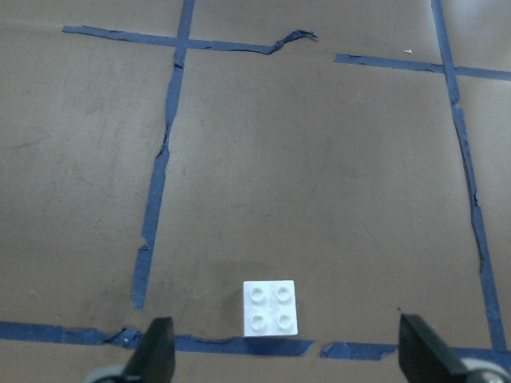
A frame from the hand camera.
- How much more forward travel do the fingers need to be level with the block (cm)? Digits only.
= 6.3
- how much to nudge the hand left or right for the block
(in cm)
= 0.5 left
